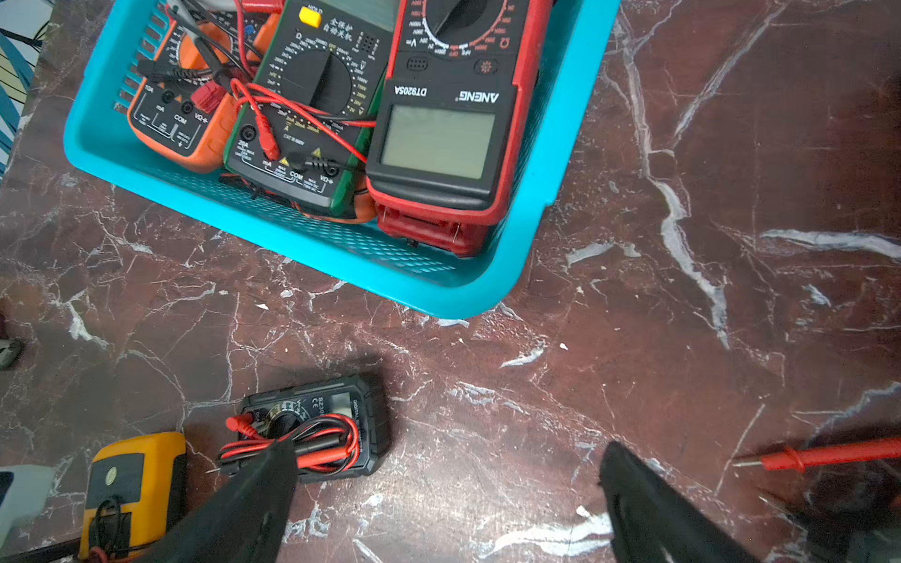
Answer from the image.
Is the small black multimeter at (312,428) closer to the image's right edge than to its left edge?

No.

For the loose red probe at (818,456) to have a smaller x coordinate than the small black multimeter at (312,428), which way must the x-axis increase across the image: right or left?

Left.

